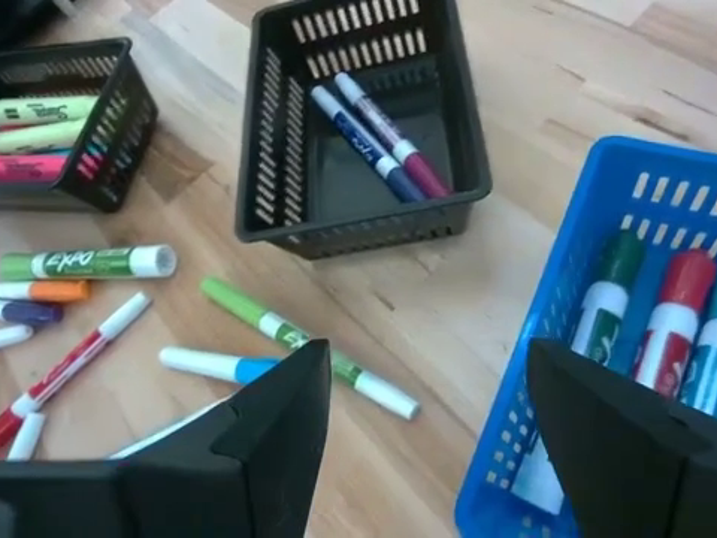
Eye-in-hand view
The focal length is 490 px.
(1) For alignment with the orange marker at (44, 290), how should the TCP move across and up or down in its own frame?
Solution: Move 8.4 in left and 2.1 in down.
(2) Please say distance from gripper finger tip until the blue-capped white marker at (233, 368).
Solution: I estimate 6.0 in.
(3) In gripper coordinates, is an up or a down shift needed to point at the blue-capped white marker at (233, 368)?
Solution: It's down in the gripper's frame.
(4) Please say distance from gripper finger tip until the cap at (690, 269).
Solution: I estimate 5.6 in.
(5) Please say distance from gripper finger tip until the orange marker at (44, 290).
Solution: I estimate 10.9 in.
